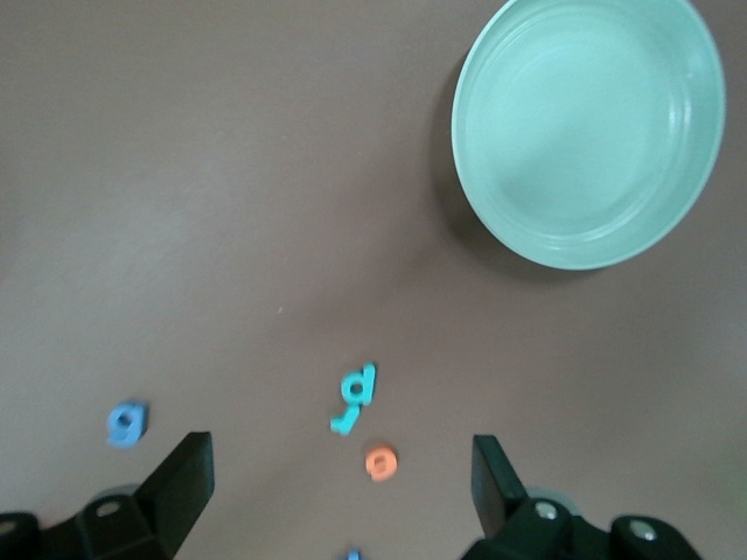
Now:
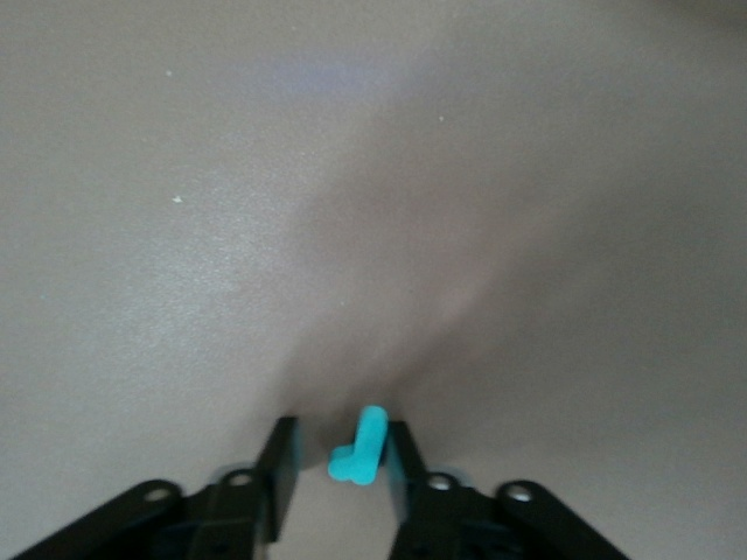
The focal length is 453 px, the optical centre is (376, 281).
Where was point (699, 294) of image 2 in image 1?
[485, 367]
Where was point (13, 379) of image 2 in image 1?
[183, 381]
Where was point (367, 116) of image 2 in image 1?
[365, 287]
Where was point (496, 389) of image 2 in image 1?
[403, 398]
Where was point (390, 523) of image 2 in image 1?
[352, 452]
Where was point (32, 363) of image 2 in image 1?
[194, 374]
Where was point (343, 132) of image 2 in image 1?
[354, 292]
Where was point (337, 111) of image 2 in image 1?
[353, 284]
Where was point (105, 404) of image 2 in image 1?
[228, 395]
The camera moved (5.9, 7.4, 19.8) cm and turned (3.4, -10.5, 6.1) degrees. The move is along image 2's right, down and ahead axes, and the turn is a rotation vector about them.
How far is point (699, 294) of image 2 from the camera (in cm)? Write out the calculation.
Same point in image 1: (485, 367)
Lens distortion: small
With the camera's turn undone = (485, 367) rotated by (-3.4, 10.5, -6.1) degrees = (591, 384)
Parallax in x = 591 - 699 = -108 px
Pixels from centre = 591 - 376 = 215 px
Depth = (focal length × move right - pixels from centre × move ahead) / parallax = (453 × 5.9 - 215 × 19.8) / (-108) = (2672.7 - 4257) / (-108) = -1584.3 / (-108) = 14.7 cm
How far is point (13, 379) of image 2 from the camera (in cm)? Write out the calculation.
Same point in image 1: (183, 381)
Lens distortion: small
With the camera's turn undone = (183, 381) rotated by (-3.4, 10.5, -6.1) degrees = (285, 418)
Parallax in x = 285 - 13 = 272 px
Pixels from centre = 285 - 376 = -91 px
Depth = (focal length × move right - pixels from centre × move ahead) / parallax = (453 × 5.9 - (-91) × 19.8) / 272 = (2672.7 - (-1801.8)) / 272 = 4474.5 / 272 = 16.5 cm
